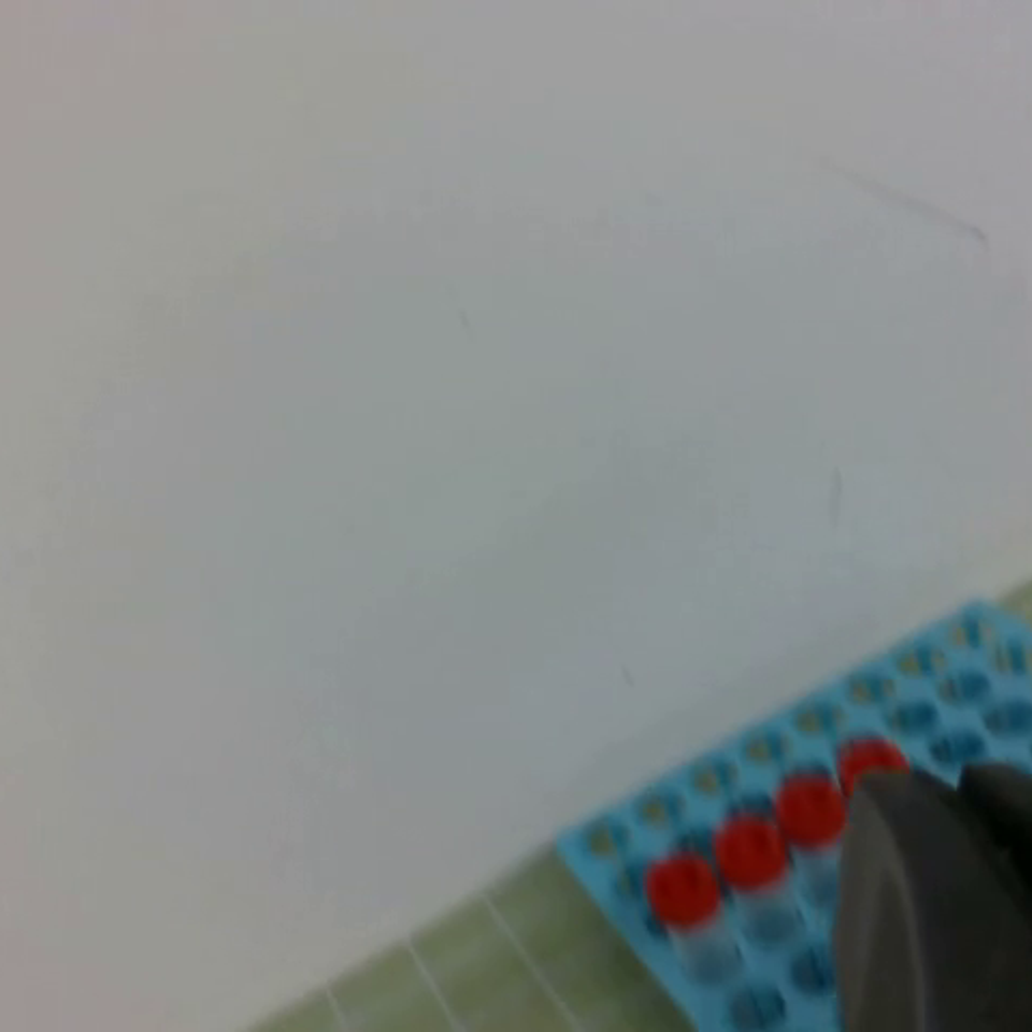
Question: Do you know how wide the test tube @ (682,882) is?
Answer: About 2.6 centimetres

Question: For this image, determine the depth of the test tube @ (682,882).
Answer: About 58.5 centimetres

